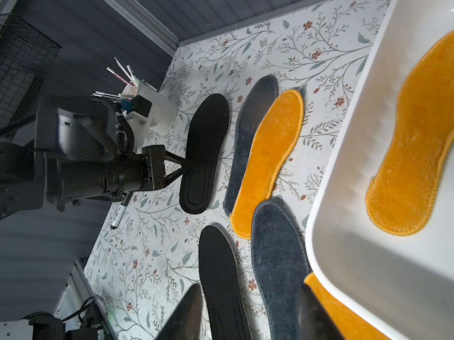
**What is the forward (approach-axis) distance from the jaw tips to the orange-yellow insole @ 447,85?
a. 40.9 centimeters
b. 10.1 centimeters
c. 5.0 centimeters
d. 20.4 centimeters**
d

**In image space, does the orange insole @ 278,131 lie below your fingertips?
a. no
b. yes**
a

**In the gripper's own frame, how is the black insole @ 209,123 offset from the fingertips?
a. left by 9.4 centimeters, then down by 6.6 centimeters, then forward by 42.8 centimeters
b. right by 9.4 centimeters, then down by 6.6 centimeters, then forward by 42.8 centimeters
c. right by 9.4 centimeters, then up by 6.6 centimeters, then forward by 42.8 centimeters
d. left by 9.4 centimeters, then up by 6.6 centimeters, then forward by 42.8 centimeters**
a

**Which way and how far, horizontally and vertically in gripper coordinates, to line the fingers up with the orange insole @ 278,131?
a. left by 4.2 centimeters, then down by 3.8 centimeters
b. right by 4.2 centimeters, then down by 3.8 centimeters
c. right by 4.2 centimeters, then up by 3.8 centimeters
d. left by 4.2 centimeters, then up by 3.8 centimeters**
b

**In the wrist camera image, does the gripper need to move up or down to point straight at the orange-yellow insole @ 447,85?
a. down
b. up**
b

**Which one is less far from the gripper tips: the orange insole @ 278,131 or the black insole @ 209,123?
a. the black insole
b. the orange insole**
b

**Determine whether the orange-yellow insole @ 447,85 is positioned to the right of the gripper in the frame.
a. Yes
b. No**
a

